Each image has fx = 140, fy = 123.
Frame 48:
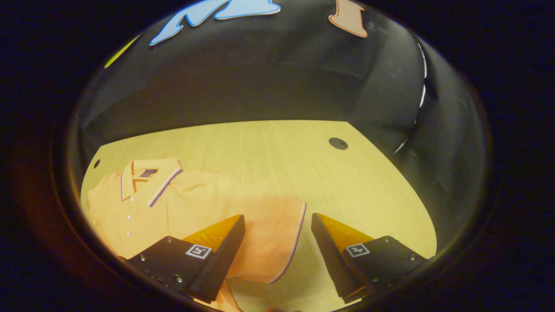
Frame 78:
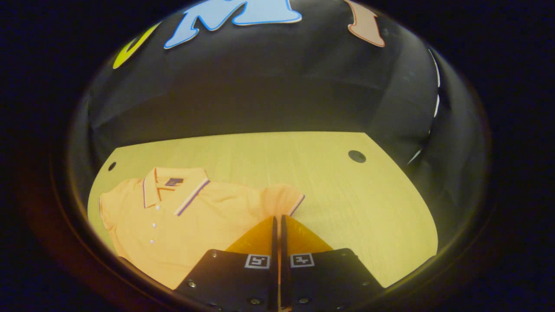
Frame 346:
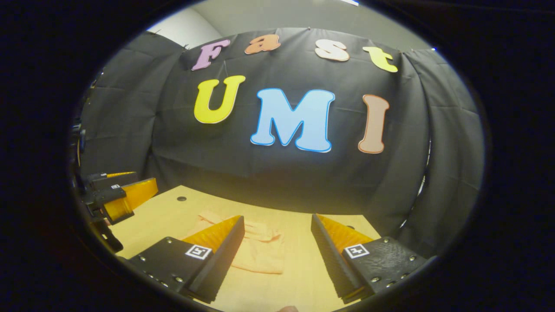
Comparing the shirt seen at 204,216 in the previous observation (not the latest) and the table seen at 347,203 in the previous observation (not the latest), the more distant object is the table.
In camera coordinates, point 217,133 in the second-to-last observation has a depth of 36.3 cm.
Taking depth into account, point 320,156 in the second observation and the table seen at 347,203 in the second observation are 14.1 cm apart.
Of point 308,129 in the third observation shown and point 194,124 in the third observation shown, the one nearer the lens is point 308,129 in the third observation shown.
